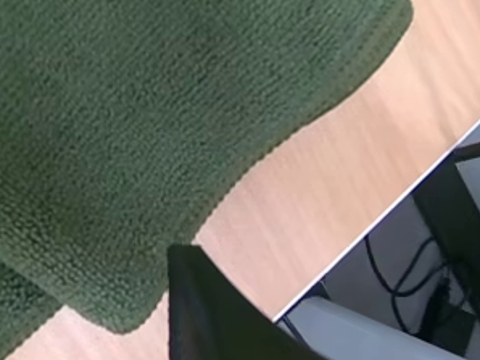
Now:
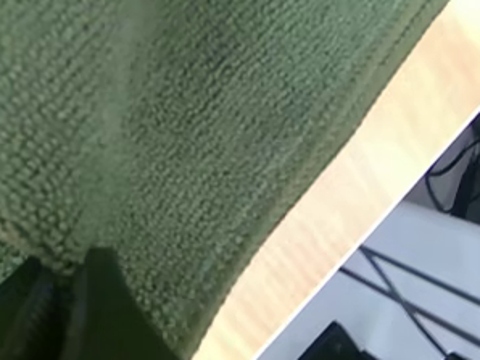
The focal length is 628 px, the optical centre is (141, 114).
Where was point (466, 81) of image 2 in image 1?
[390, 165]
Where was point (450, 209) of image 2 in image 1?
[416, 332]
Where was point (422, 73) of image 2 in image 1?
[346, 152]
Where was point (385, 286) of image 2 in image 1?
out of view
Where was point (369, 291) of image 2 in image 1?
out of view
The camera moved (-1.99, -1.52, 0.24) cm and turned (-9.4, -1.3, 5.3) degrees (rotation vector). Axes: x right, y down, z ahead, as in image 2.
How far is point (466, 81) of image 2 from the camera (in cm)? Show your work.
Same point in image 1: (390, 165)
Lens distortion: small
Without the rotation = (390, 165) rotated by (9.4, 1.3, -5.3) degrees = (406, 38)
Shift in x = 406 − 466 = -60 px
Pixels from centre = 406 − 141 = 265 px
Depth = (focal length × move right − pixels from centre × move ahead) ÷ shift = (628 × (-1.99) − 265 × 0.24) ÷ (-60) = (-1249.72 − 63.6) ÷ (-60) = -1313.32 ÷ (-60) = 21.9 cm
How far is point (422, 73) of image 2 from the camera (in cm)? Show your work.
Same point in image 1: (346, 152)
Lens distortion: small
Without the rotation = (346, 152) rotated by (9.4, 1.3, -5.3) degrees = (361, 29)
Shift in x = 361 − 422 = -61 px
Pixels from centre = 361 − 141 = 220 px
Depth = (focal length × move right − pixels from centre × move ahead) ÷ shift = (628 × (-1.99) − 220 × 0.24) ÷ (-61) = (-1249.72 − 52.8) ÷ (-61) = -1302.52 ÷ (-61) = 21.4 cm
